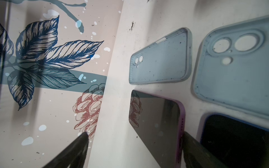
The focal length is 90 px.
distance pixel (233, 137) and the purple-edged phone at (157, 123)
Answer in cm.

8.6 cm

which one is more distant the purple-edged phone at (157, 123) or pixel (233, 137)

The more distant is the purple-edged phone at (157, 123).

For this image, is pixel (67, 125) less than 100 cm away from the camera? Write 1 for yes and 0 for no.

1

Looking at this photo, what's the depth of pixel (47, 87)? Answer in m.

Pixel (47, 87) sits about 0.358 m away.

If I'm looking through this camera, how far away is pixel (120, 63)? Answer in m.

0.332 m.

